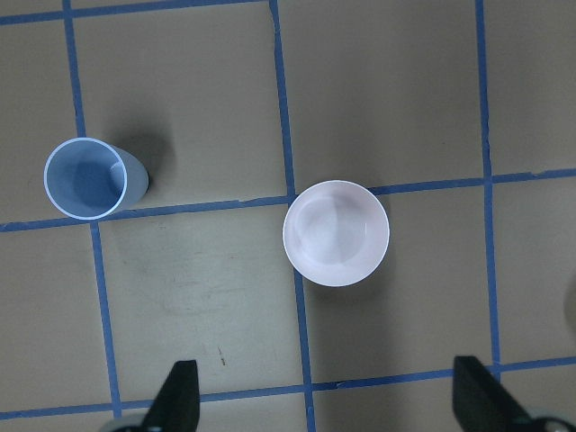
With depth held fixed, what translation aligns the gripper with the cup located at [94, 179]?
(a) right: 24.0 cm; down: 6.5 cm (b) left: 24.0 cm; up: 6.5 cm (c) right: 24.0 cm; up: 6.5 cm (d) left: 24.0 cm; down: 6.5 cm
b
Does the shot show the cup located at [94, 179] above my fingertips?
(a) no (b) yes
b
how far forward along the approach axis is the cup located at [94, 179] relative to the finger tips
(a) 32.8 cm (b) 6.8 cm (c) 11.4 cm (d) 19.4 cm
a
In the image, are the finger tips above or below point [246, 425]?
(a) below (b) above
b
